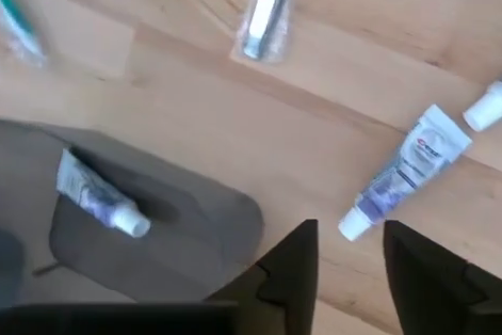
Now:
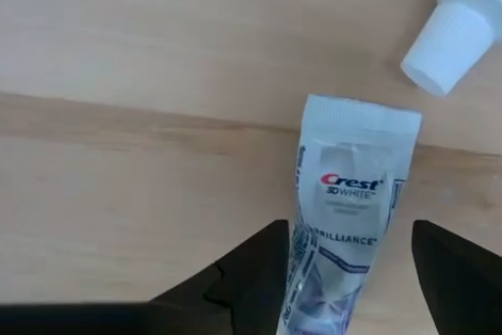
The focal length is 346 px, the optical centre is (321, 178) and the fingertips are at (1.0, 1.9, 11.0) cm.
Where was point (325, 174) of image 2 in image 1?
[420, 138]
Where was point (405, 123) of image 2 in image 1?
[462, 138]
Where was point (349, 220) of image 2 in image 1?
[419, 162]
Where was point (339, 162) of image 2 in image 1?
[429, 136]
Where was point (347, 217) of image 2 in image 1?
[419, 161]
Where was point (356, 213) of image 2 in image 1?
[423, 162]
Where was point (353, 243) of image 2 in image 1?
[416, 171]
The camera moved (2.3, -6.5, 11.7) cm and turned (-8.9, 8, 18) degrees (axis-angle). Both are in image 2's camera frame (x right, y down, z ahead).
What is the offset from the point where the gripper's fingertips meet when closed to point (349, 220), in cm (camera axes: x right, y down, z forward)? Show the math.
Match in image 1: (419, 162)
Lens distortion: small
With the camera's turn undone = (419, 162) rotated by (8.9, -8, -18) degrees = (353, 87)
Disparity in y = 87 − 220 = -133 px
Pixels from centre = 87 − 178 = -91 px
Depth = (focal length × move down − pixels from centre × move ahead) ÷ disparity = (346 × (-6.5) − (-91) × 11.7) ÷ (-133) = (-2249 − (-1064.7)) ÷ (-133) = -1184.3 ÷ (-133) = 8.9 cm
Right of the camera = (x − centre x) × depth ÷ focal length = (349 − 321) × 8.9 ÷ 346 = 0.7 cm
Down from the camera = (y − centre y) × depth ÷ focal length = (220 − 178) × 8.9 ÷ 346 = 1.1 cm
Offset = (right, down, depth) − fingertips = (0.7, 1.1, 8.9) − (1.0, 1.9, 11.0) = (-0.3, -0.8, -2.1) cm
Would the fingertips close on that exact spot? maybe
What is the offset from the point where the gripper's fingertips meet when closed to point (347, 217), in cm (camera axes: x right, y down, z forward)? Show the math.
Match in image 1: (419, 161)
Lens distortion: small
With the camera's turn undone = (419, 161) rotated by (8.9, -8, -18) degrees = (353, 86)
Disparity in y = 86 − 217 = -131 px
Pixels from centre = 86 − 178 = -92 px
Depth = (focal length × move down − pixels from centre × move ahead) ÷ disparity = (346 × (-6.5) − (-92) × 11.7) ÷ (-131) = (-2249 − (-1076.4)) ÷ (-131) = -1172.6 ÷ (-131) = 9.0 cm
Right of the camera = (x − centre x) × depth ÷ focal length = (347 − 321) × 9.0 ÷ 346 = 0.7 cm
Down from the camera = (y − centre y) × depth ÷ focal length = (217 − 178) × 9.0 ÷ 346 = 1.0 cm
Offset = (right, down, depth) − fingertips = (0.7, 1.0, 9.0) − (1.0, 1.9, 11.0) = (-0.3, -0.9, -2.0) cm
Would the fingertips close on that exact spot? maybe
